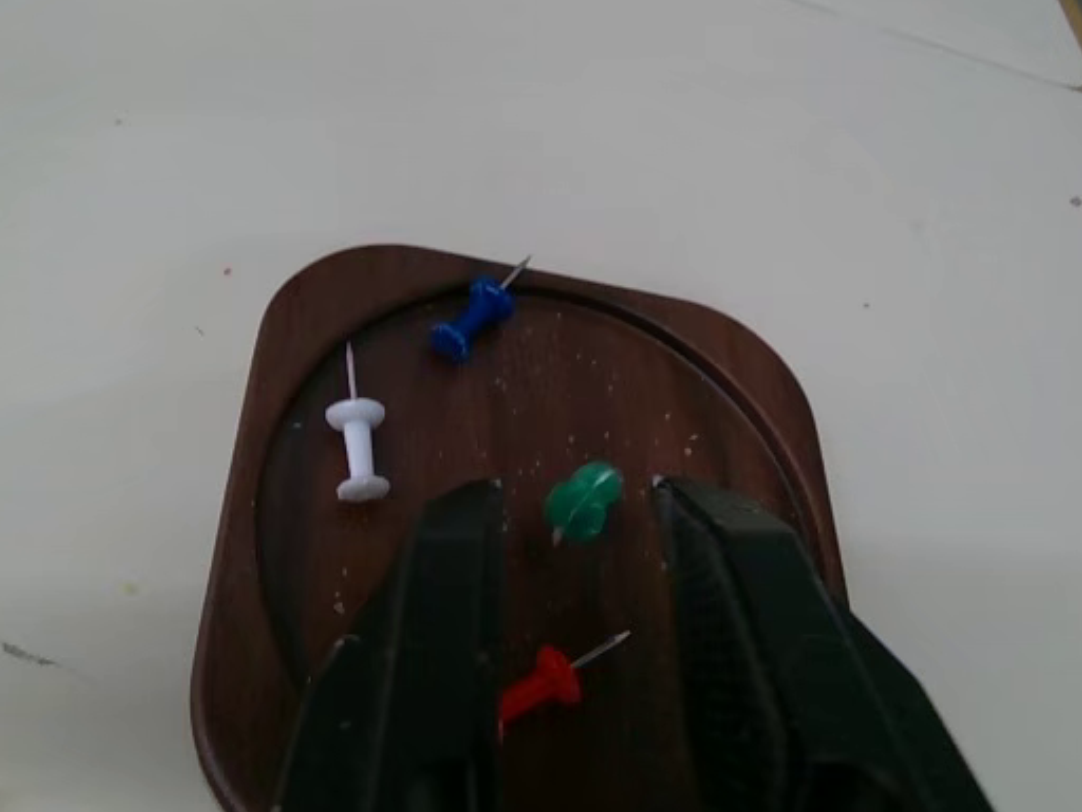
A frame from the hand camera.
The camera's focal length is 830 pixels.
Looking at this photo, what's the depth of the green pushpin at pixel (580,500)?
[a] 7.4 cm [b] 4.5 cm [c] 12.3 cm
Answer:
[c]
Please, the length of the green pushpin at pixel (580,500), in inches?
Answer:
0.5 in
